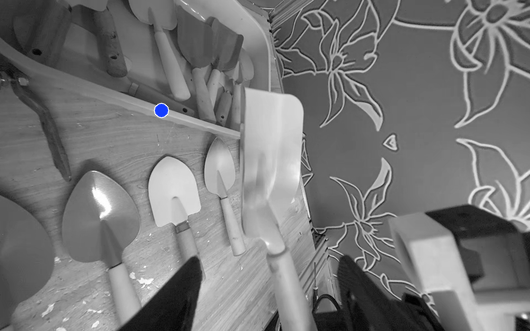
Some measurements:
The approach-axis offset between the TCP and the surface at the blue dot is 17.2 cm.
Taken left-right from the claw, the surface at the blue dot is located 13.4 cm left.
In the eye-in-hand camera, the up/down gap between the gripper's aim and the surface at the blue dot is 3.5 cm up.
